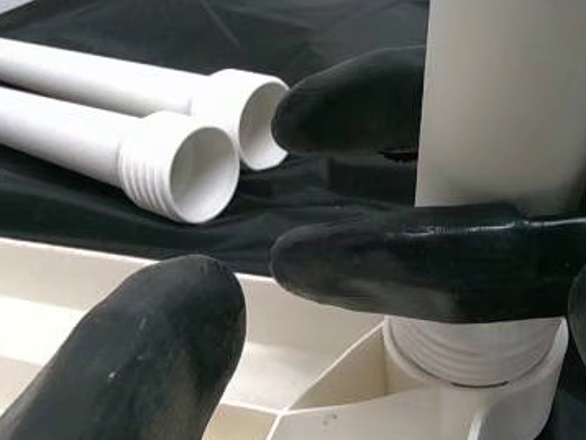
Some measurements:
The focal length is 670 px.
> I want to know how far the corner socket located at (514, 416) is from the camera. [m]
About 0.178 m from the camera.
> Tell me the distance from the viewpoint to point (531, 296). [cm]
It's 12.1 cm away.
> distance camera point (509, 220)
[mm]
Looks like 119 mm.
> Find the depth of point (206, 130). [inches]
Estimated at 12.1 in.
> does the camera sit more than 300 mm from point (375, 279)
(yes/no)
no
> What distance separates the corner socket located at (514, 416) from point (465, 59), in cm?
Approximately 10.9 cm.
